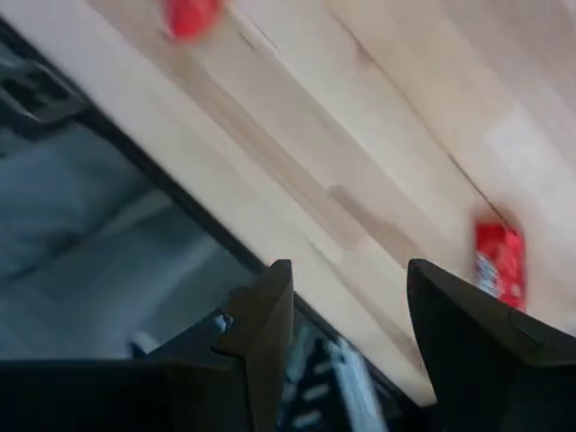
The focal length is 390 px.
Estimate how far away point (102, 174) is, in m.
0.34
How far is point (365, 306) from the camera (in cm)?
33.7
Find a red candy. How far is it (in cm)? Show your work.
Pixel: (499, 244)
Edges: (477, 266), (523, 266)
Apparent size = 523 − 477 = 46 px
True size ≈ 2.9 cm
Depth = focal length × true size ÷ apparent size = 390 × 2.9 ÷ 46 = 24.6 cm
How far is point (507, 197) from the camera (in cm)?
25.3
